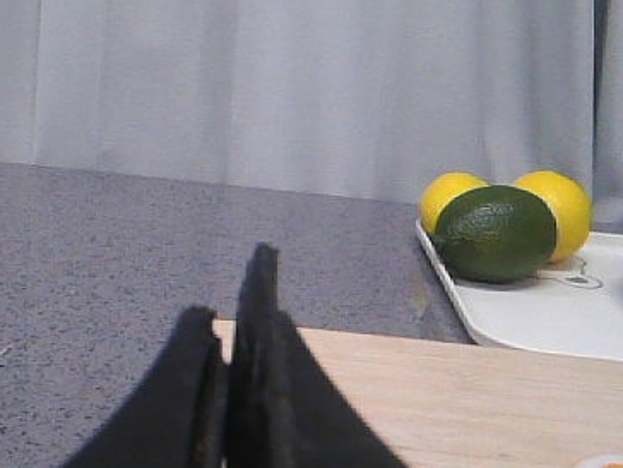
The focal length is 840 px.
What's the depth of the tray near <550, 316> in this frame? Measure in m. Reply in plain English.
From the lens, the tray near <550, 316> is about 0.539 m away.
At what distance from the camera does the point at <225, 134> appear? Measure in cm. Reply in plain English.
The distance between the lens and the point at <225, 134> is 78.8 cm.
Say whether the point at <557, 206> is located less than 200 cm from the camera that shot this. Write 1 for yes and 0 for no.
1
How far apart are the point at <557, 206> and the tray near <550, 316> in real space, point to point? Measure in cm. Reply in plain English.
Measured in 3D, the distance from the point at <557, 206> to the tray near <550, 316> is 10.8 cm.
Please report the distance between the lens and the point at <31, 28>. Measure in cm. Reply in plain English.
The estimated depth of the point at <31, 28> from the camera is 74.7 cm.
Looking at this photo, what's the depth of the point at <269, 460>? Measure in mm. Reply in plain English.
The camera sees the point at <269, 460> at a depth of 86 mm.
